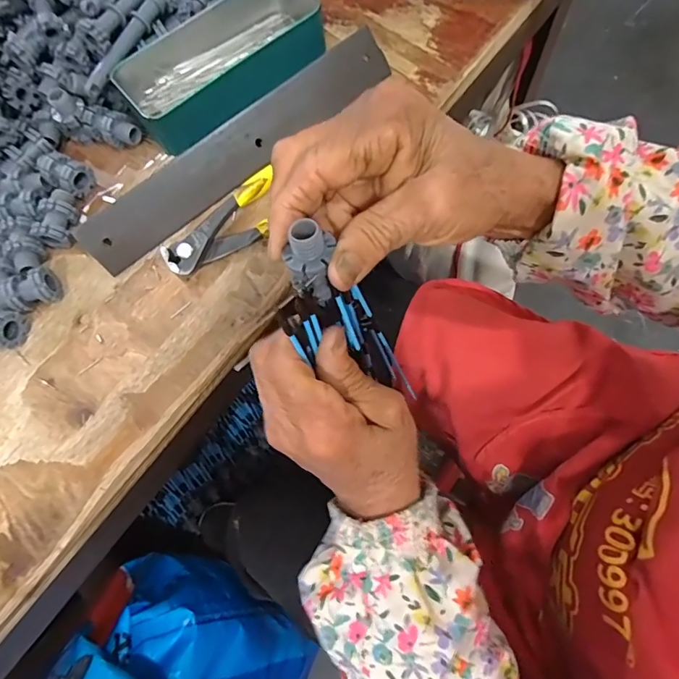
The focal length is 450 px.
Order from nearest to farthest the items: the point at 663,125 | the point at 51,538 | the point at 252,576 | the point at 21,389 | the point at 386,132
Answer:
the point at 386,132
the point at 51,538
the point at 21,389
the point at 252,576
the point at 663,125

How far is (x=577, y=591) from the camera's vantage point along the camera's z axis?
300mm

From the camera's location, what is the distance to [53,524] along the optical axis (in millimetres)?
252

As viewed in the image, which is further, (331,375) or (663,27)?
(663,27)

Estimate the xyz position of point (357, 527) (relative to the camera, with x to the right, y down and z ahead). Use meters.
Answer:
(0.010, 0.098, 0.234)

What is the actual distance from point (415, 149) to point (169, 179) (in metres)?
0.191

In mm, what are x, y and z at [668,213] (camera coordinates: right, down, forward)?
(171, -65, 232)

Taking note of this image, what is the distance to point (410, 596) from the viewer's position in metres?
0.219

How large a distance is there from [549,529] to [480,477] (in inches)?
3.89

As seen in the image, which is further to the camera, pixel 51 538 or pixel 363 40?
pixel 363 40

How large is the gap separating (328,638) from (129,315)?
0.227m

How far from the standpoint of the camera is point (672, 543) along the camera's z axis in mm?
245

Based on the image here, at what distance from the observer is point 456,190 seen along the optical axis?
0.183 meters

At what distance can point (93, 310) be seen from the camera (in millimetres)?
298

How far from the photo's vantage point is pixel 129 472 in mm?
262

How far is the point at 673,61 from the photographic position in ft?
4.426

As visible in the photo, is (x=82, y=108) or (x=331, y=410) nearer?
(x=331, y=410)

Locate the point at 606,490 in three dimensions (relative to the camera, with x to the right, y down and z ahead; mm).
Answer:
(192, 109, 321)

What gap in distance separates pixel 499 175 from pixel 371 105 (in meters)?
0.063

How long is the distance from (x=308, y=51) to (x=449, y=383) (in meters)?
0.289

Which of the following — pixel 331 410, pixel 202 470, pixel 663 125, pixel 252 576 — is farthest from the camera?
pixel 663 125

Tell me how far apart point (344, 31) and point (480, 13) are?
10.7 cm

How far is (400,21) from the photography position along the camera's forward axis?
1.172 feet
